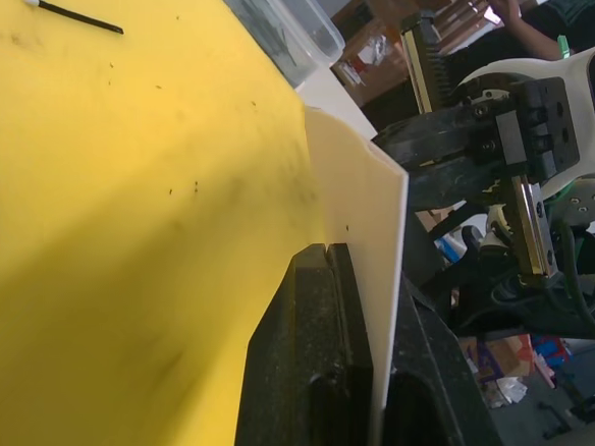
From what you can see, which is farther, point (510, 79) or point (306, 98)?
point (306, 98)

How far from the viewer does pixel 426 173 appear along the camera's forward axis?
0.13 metres

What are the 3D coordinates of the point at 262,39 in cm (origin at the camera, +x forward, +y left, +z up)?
(40.9, 3.6, 18.7)

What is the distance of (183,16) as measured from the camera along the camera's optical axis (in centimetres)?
31.0

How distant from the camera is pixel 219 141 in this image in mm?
262

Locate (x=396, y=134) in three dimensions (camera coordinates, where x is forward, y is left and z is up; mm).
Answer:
(124, -31, 27)

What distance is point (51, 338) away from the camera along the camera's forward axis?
12.9cm

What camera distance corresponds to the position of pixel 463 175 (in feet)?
0.45

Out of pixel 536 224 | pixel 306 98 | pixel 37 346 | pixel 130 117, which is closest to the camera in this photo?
pixel 37 346

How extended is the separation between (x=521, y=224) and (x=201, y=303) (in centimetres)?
13.9

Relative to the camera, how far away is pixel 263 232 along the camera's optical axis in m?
0.25

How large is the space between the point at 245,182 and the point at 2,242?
145 millimetres

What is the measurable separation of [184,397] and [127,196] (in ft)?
0.30

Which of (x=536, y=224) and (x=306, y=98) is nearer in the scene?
(x=536, y=224)

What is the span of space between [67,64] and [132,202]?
78 mm

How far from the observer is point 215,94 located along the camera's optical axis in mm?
287

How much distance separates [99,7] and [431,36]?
19.2cm

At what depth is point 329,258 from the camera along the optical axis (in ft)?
0.28

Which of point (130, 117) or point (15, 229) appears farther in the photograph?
point (130, 117)

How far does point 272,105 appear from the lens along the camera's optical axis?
13.93 inches

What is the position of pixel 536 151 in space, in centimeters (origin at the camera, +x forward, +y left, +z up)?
(14.1, -8.5, 2.6)

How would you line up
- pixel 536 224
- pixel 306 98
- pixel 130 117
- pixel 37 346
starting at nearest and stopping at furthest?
pixel 37 346 < pixel 536 224 < pixel 130 117 < pixel 306 98

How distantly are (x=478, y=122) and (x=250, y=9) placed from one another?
330 millimetres
